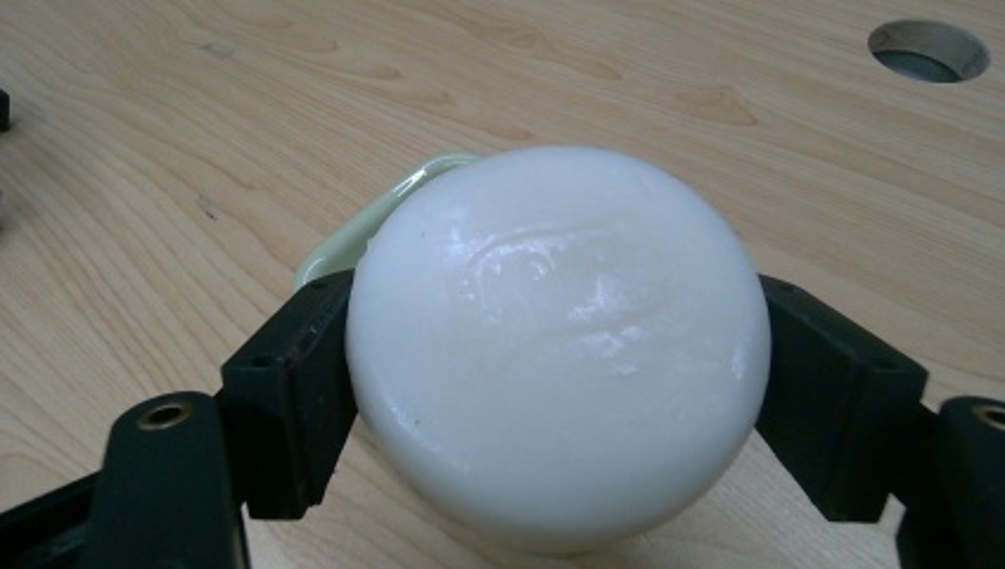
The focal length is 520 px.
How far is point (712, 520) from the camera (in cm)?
14.6
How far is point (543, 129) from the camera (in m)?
0.24
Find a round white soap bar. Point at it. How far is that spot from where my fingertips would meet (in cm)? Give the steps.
Where the fingertips would meet: at (542, 314), depth ≈ 11.2 cm
Round white soap bar: at (560, 337), depth ≈ 7.3 cm
Forward = object depth - fingertip depth = 7.3 - 11.2 = -3.9 cm
Right of the fingertips ≈ -0.1 cm
Down from the fingertips ≈ 0.1 cm
Distance = √(forward² + right² + down²) = √((-3.9)² + (-0.1)² + 0.1²) = 3.9 cm
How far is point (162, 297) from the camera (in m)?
0.20
